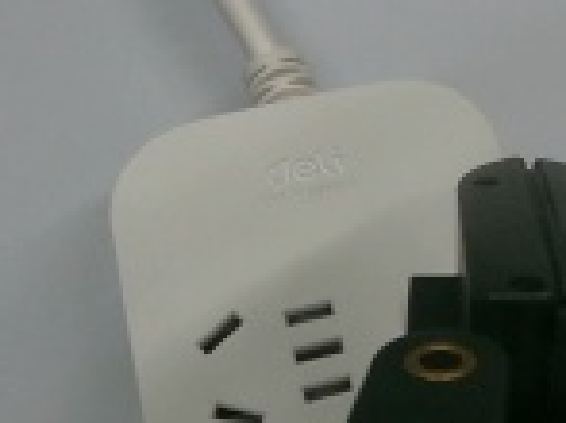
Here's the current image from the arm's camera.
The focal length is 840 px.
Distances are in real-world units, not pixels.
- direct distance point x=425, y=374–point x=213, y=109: 4.9 inches
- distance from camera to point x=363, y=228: 5.5 inches
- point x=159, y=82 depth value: 7.7 inches
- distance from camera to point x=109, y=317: 6.8 inches
